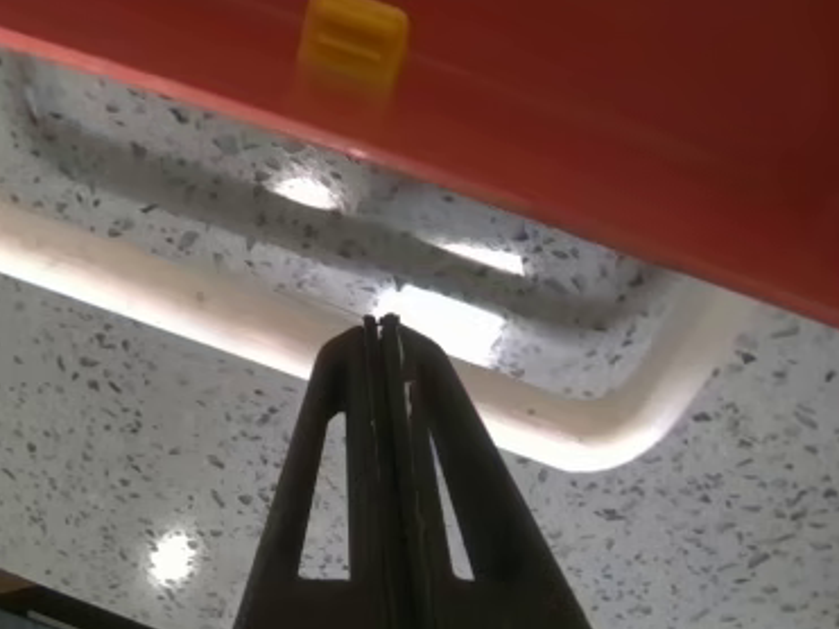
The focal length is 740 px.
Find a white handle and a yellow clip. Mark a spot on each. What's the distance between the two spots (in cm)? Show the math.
White handle: at (584, 433), depth ≈ 14.1 cm
Yellow clip: at (353, 35), depth ≈ 10.7 cm
Offset across the image ≈ 7.6 cm
Depth offset = 14.1 − 10.7 = 3.4 cm
Total distance = √(offset across the image² + depth offset²) = √(7.6² + 3.4²) = 8.3 cm
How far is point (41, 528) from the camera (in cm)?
23.2
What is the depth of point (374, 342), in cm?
11.0
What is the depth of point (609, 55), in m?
0.136
